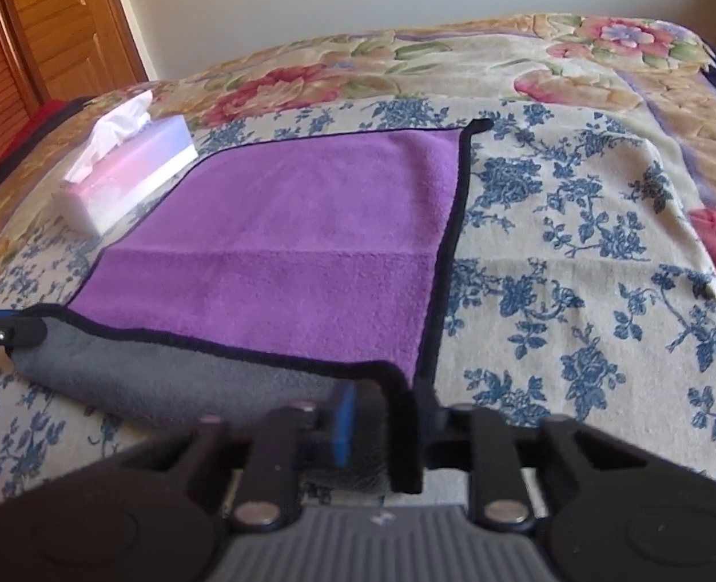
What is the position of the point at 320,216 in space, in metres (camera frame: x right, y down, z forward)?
(-0.026, -0.051, 0.287)

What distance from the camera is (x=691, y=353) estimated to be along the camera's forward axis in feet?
0.504

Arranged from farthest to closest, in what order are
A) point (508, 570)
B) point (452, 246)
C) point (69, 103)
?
point (69, 103)
point (452, 246)
point (508, 570)

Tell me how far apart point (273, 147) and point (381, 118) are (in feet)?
0.370

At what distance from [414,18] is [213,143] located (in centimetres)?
122.9

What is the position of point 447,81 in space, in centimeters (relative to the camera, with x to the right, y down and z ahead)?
(11.5, -27.7, 50.3)

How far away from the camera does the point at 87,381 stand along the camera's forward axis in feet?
0.650

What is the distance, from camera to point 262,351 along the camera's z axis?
0.204 metres

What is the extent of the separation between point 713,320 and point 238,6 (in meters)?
1.850

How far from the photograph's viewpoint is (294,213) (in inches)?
11.70

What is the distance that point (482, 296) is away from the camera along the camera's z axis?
8.24 inches

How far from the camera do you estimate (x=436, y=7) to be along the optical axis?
1.258 m

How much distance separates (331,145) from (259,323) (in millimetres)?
213

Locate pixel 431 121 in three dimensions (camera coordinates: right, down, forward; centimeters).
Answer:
(7.0, -16.5, 38.5)

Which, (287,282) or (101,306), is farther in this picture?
(101,306)

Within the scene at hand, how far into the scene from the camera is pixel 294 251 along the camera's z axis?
252 mm

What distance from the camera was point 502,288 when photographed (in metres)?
0.209

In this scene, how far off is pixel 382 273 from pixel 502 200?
108 mm

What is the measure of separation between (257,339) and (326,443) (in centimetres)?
13.9

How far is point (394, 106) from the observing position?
0.409m

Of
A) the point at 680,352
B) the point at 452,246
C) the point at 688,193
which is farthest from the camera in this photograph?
the point at 688,193

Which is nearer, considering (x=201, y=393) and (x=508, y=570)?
(x=508, y=570)

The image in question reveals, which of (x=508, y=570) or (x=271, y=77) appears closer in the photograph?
(x=508, y=570)
